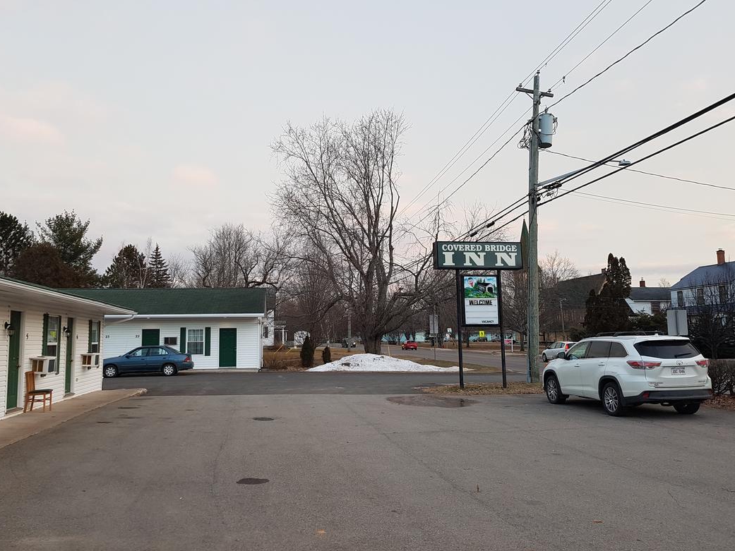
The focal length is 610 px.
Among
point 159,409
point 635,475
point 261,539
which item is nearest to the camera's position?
point 261,539

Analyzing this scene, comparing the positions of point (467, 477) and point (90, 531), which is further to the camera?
point (467, 477)

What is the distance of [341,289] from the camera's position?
1518 inches

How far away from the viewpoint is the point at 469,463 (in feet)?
28.3

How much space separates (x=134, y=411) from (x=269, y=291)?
2671 cm

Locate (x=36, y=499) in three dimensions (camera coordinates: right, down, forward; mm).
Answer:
(-3688, 2501, 6743)

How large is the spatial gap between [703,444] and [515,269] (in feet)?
38.6

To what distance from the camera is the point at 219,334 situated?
34839mm

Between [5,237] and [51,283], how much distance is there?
11.2 m

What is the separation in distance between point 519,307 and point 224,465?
61.6 meters

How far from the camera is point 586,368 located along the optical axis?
1479 centimetres

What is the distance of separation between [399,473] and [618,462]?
10.5 ft

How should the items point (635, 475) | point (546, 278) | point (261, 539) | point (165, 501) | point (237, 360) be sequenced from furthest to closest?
point (546, 278) > point (237, 360) > point (635, 475) > point (165, 501) > point (261, 539)

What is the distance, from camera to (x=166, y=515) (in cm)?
613

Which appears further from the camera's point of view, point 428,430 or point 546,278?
point 546,278

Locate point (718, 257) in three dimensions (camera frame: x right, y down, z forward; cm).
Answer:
(3480, -174, 6066)

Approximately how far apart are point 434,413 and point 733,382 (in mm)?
7772

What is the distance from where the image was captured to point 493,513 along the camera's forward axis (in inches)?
242

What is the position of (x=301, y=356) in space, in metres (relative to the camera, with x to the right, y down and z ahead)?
(-4.09, 5.00, 37.34)

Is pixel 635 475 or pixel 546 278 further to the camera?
pixel 546 278

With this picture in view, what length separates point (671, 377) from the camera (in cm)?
1287

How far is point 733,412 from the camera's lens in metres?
14.0

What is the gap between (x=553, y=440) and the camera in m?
10.5
